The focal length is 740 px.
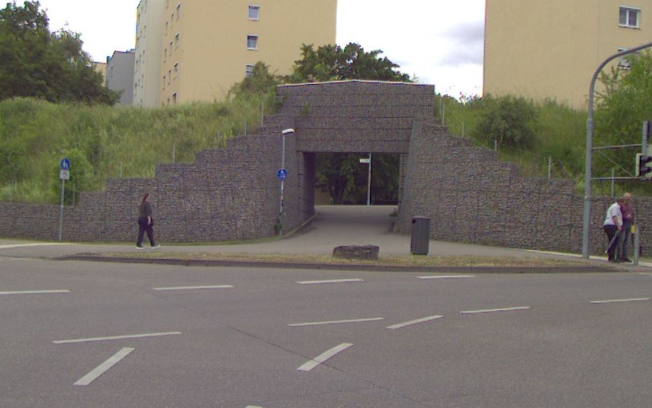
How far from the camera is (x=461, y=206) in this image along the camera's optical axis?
88.5 feet

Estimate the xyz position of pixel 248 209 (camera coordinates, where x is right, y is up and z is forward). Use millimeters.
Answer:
(-2968, -188, 27792)

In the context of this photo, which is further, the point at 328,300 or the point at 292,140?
the point at 292,140

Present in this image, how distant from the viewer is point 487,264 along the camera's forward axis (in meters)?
17.5

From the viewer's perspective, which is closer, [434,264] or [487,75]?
[434,264]

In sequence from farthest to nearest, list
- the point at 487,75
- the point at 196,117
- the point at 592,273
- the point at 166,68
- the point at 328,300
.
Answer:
the point at 166,68 → the point at 487,75 → the point at 196,117 → the point at 592,273 → the point at 328,300

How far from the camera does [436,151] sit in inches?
1121

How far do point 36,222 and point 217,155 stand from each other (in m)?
7.12

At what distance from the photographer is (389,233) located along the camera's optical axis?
26.5 metres

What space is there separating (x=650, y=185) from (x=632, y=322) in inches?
754

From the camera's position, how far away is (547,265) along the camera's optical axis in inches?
700

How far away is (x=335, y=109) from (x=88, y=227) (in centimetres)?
1252

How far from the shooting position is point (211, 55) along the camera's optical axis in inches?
2590

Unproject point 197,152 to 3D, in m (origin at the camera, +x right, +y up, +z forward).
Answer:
(-4.75, 1.82, 26.89)

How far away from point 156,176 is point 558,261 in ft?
45.7

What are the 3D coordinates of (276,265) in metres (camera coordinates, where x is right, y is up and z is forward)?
(-1.07, -1.26, 15.73)

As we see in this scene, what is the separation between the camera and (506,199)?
85.3 ft

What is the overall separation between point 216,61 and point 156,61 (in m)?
13.7

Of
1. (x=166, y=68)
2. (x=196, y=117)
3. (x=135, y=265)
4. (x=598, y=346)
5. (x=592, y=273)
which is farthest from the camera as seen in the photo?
(x=166, y=68)

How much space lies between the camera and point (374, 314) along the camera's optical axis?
993cm

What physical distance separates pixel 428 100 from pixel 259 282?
2146 centimetres

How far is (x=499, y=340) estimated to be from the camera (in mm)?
8407
